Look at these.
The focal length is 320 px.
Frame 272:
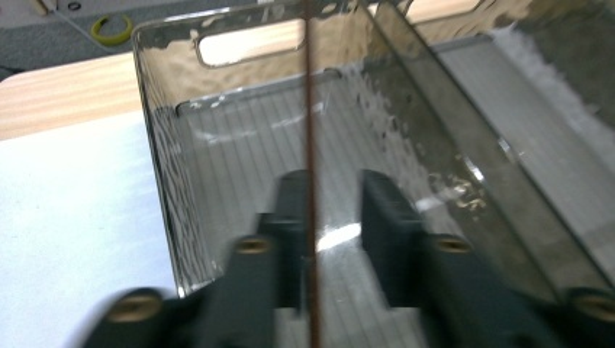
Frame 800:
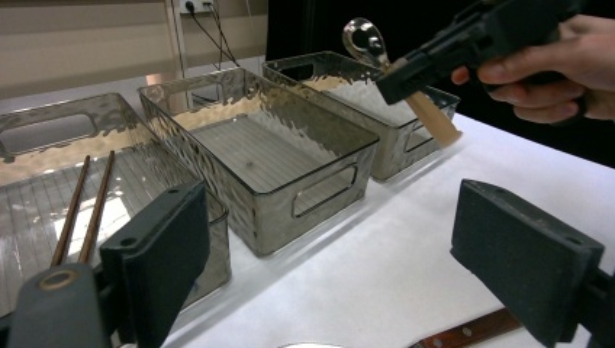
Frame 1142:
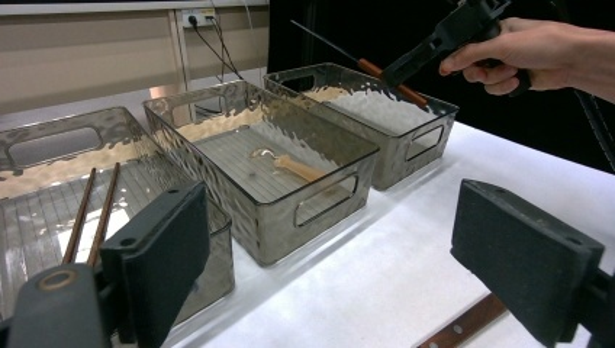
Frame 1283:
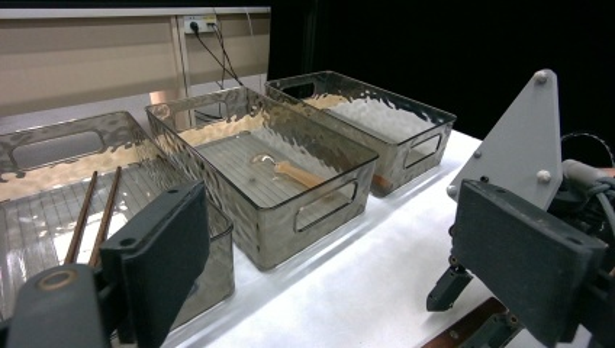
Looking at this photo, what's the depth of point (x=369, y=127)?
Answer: 0.564 m
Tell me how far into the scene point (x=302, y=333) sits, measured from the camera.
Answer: 0.244 m
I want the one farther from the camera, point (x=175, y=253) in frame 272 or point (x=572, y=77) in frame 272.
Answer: point (x=572, y=77) in frame 272
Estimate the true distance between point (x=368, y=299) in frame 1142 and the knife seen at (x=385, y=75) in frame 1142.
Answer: 0.252 m
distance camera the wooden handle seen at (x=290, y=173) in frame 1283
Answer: 0.423 m
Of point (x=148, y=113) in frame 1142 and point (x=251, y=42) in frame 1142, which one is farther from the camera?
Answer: point (x=251, y=42) in frame 1142
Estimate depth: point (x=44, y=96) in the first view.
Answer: 0.282 m
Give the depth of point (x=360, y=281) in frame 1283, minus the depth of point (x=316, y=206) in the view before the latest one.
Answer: -0.068 m
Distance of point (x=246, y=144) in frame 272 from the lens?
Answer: 0.247 m
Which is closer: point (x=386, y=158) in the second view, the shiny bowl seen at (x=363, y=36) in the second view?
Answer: the shiny bowl seen at (x=363, y=36) in the second view
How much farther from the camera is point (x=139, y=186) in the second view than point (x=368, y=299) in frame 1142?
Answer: 0.082 m
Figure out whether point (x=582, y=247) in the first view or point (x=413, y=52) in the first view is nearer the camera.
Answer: point (x=582, y=247) in the first view
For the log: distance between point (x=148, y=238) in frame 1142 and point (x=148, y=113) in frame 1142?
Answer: 0.365 m
